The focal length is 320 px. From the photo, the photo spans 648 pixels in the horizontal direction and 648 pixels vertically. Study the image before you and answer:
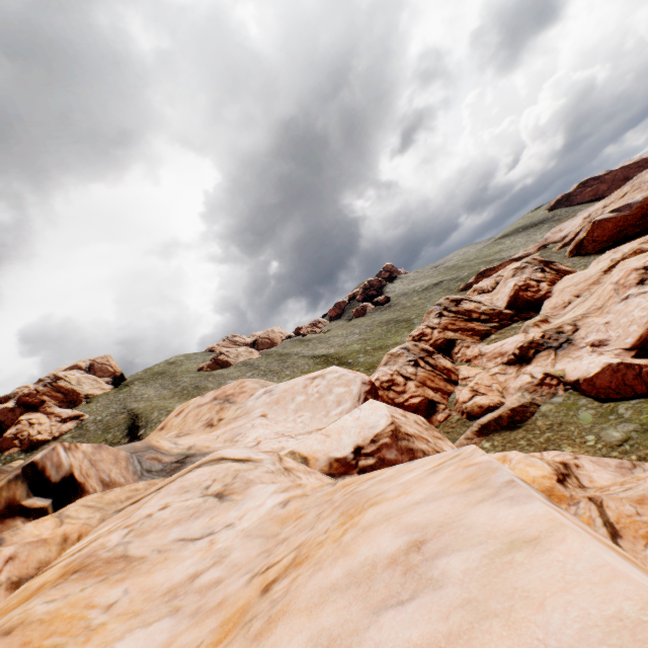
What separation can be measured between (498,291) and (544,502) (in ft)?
215

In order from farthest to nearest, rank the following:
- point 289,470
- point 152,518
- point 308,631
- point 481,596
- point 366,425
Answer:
point 366,425 → point 289,470 → point 152,518 → point 308,631 → point 481,596

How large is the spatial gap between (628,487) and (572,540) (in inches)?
824

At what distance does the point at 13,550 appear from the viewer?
660 cm

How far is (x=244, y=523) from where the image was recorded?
17.9ft

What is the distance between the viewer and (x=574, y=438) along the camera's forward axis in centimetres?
2536

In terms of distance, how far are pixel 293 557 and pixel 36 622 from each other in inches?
166

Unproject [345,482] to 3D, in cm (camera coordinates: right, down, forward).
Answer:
(35, 254, 520)

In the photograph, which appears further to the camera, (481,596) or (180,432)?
(180,432)

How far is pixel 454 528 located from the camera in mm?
2100

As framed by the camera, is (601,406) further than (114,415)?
No

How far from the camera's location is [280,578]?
317 cm

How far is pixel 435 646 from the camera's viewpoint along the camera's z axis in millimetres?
1325

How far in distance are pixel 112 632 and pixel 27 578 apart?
418 cm

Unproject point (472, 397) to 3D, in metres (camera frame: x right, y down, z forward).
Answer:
(16.11, 7.97, 35.19)

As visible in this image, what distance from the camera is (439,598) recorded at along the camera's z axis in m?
1.55

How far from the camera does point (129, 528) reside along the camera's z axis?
257 inches

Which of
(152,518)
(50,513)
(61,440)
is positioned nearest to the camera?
(152,518)

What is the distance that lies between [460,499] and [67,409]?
97318mm

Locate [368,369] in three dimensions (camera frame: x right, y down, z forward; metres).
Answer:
(8.03, 8.22, 59.09)

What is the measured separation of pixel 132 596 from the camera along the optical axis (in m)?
4.63

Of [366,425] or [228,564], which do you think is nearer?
[228,564]

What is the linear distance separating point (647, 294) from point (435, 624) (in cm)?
4016
